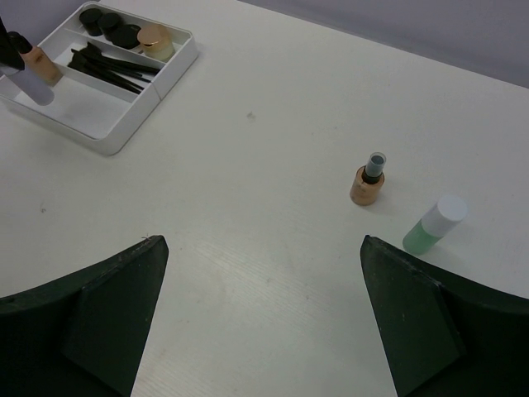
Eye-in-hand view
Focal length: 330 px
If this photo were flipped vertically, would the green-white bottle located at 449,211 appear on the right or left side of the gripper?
right
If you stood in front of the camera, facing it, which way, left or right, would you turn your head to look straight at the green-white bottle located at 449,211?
left
